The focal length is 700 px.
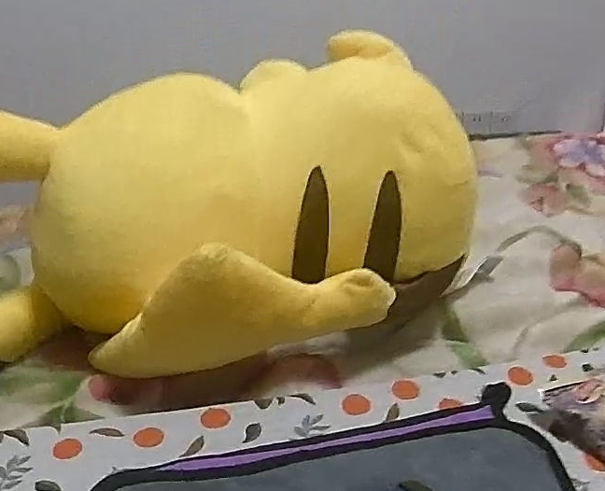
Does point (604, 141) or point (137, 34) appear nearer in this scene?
point (604, 141)

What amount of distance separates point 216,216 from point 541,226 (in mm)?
454

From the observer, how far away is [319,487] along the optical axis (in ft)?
1.327

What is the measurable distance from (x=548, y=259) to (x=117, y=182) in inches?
18.64

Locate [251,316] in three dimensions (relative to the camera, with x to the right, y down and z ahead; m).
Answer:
(-0.035, 0.050, 0.481)

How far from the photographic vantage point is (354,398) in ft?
1.640

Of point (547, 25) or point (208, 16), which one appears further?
point (547, 25)

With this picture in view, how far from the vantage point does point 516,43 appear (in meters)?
1.732

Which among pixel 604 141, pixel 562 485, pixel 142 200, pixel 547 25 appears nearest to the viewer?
pixel 562 485

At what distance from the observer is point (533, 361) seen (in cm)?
54.3

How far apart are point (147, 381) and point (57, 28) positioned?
115.8 centimetres

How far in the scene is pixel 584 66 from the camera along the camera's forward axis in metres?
1.807

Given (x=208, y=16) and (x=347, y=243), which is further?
(x=208, y=16)

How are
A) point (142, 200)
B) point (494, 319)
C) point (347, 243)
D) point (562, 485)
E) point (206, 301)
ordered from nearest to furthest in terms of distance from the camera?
1. point (562, 485)
2. point (206, 301)
3. point (142, 200)
4. point (347, 243)
5. point (494, 319)

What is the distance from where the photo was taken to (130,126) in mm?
528

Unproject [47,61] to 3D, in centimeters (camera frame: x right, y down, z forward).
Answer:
(-55.9, -42.9, 146.0)

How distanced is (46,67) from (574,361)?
132.0 centimetres

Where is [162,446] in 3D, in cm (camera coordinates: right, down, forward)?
(-9.3, 13.6, 45.0)

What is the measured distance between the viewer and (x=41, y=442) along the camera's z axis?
1.467 feet

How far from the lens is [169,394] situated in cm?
52.5

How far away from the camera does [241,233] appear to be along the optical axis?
529mm

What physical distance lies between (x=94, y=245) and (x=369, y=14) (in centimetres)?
128.4

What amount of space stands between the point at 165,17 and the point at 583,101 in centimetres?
116.2
